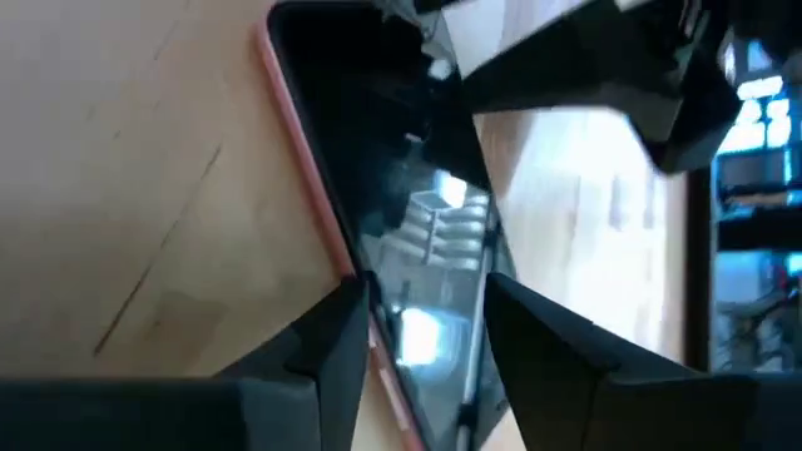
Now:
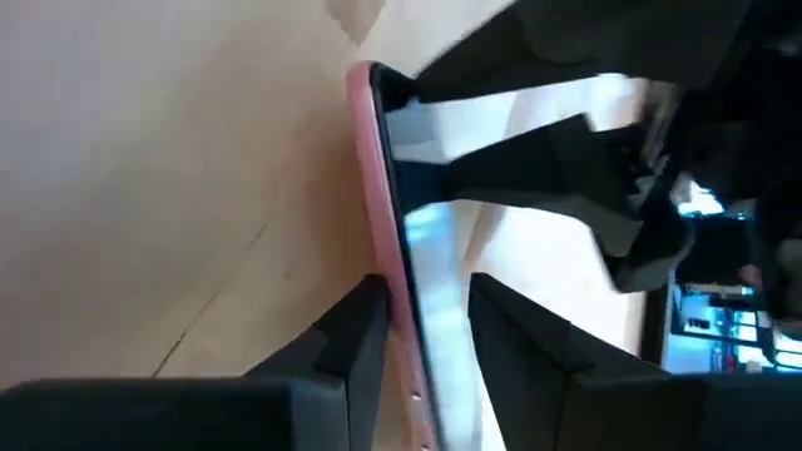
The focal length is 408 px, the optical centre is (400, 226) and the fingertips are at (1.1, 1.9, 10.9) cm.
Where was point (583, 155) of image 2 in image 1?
[614, 38]
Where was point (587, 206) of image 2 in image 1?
[621, 92]
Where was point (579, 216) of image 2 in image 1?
[613, 103]
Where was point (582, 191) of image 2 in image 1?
[614, 76]
